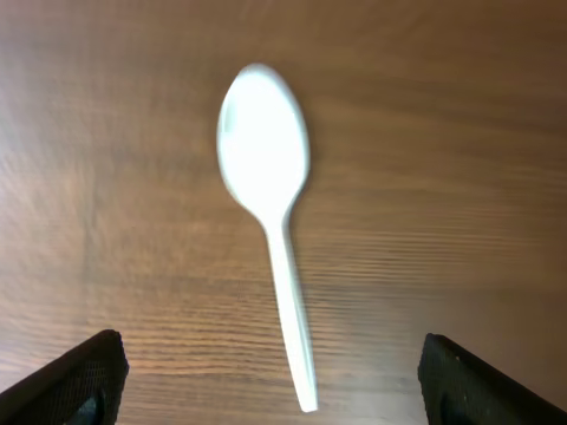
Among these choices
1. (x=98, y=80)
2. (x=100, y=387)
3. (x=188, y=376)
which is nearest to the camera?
(x=100, y=387)

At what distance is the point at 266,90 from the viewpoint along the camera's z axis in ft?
0.570

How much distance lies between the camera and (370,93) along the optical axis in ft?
0.613

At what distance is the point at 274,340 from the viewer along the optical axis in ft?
0.639

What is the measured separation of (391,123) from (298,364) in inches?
5.11

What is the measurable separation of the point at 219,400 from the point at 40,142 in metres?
0.153

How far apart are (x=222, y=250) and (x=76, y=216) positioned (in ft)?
0.231

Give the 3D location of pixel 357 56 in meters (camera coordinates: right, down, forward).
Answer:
(0.035, -0.075, 0.184)

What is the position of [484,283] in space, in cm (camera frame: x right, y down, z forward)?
(10.7, 3.8, 20.5)

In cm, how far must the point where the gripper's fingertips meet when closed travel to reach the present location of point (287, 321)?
10.1

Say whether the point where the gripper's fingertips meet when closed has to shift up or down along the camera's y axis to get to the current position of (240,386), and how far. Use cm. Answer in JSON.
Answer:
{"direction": "down", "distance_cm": 5.5}

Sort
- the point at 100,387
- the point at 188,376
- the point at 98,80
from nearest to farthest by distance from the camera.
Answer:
the point at 100,387, the point at 98,80, the point at 188,376

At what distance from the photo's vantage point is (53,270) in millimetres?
178

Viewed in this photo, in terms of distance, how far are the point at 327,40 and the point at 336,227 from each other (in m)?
0.090

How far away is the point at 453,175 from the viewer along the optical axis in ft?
0.644

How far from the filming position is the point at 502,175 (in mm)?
200

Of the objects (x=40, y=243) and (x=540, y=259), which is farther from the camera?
(x=540, y=259)

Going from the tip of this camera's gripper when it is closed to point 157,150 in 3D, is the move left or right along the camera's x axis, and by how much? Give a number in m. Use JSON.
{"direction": "left", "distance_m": 0.056}

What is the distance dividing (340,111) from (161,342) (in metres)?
0.144

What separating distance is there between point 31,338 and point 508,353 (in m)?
0.247

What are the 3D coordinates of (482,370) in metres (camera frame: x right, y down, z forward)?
(0.038, 0.030, 0.074)

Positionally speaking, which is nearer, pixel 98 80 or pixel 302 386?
pixel 98 80

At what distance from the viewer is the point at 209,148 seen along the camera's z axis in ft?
0.592

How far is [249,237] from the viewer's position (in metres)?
0.187

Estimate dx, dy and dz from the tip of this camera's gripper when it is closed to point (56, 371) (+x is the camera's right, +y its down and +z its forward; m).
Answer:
(-0.039, -0.005, -0.026)

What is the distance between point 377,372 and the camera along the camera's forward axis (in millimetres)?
203
